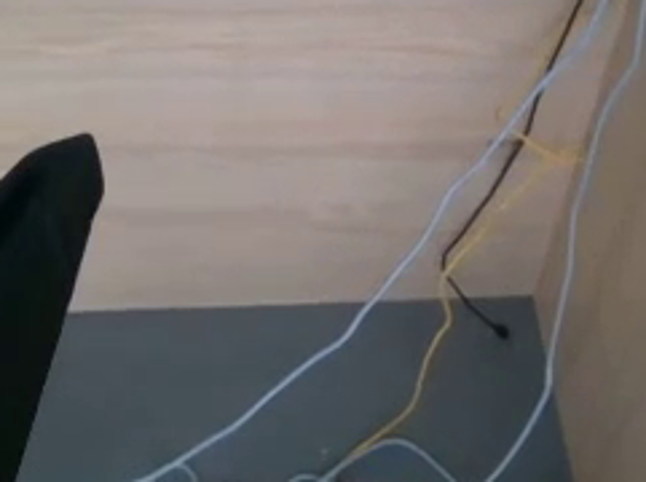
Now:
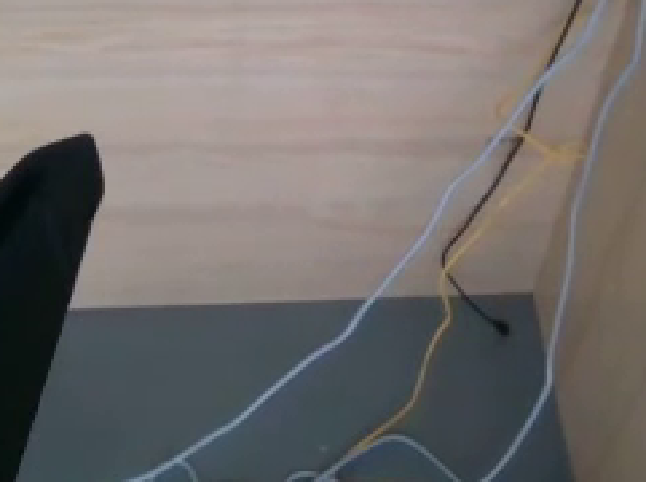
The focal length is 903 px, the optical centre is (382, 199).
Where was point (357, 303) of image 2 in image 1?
[357, 306]
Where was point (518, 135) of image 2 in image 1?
[518, 138]
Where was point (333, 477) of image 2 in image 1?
[333, 481]
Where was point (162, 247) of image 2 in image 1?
[162, 250]
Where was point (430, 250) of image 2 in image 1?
[429, 253]
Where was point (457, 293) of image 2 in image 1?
[456, 296]
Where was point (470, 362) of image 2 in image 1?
[470, 365]
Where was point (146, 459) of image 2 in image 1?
[145, 462]
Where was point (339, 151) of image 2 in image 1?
[339, 154]
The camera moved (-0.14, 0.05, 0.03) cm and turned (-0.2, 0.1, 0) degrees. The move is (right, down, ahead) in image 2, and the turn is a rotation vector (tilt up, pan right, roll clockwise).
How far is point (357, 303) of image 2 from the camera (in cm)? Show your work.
Same point in image 1: (357, 306)
Lens distortion: small
With the camera's turn undone = (357, 306) rotated by (0.2, -0.1, 0) degrees = (355, 303)
Disparity in x = 355 - 357 = -2 px, too small to triangulate
Depth by eye ≈ 133.8 cm
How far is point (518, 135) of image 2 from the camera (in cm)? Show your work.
Same point in image 1: (518, 138)
Lens distortion: small
With the camera's turn undone = (518, 138) rotated by (0.2, -0.1, 0) degrees = (516, 135)
Disparity in x = 516 - 518 = -2 px, too small to triangulate
Depth by eye ≈ 109.5 cm
